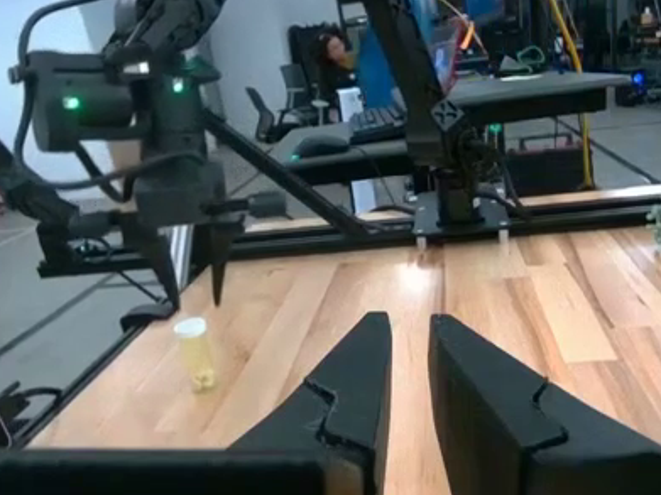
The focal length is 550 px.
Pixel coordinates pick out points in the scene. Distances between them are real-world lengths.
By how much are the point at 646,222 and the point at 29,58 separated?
690mm

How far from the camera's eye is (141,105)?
452 mm

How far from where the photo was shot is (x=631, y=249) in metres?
0.613

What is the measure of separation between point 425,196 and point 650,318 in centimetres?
42.4

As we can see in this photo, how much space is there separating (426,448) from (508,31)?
4.826 ft

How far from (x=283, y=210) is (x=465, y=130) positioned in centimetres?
31.5

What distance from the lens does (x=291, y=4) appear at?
4427mm

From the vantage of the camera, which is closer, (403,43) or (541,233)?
(403,43)

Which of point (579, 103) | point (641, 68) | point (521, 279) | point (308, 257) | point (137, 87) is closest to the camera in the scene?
point (137, 87)

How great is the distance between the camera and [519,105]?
1.112 m

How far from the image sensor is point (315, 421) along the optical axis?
64 millimetres

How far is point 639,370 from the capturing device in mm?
401

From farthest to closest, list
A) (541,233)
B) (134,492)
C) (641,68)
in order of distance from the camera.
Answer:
1. (641,68)
2. (541,233)
3. (134,492)

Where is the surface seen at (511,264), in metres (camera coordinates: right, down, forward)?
(0.211, 0.020, 0.628)

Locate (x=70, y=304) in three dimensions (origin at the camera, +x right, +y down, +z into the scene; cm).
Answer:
(-135.3, 29.9, 295.0)

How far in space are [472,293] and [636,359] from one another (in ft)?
0.609

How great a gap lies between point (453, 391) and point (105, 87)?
0.428 m

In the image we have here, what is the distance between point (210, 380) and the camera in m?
0.489

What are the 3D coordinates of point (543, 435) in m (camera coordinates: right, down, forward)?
(0.024, 0.021, 0.060)

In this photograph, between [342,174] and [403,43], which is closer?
[403,43]

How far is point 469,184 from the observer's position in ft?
2.332

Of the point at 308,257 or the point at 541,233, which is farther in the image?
the point at 308,257

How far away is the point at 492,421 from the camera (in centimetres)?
6.8
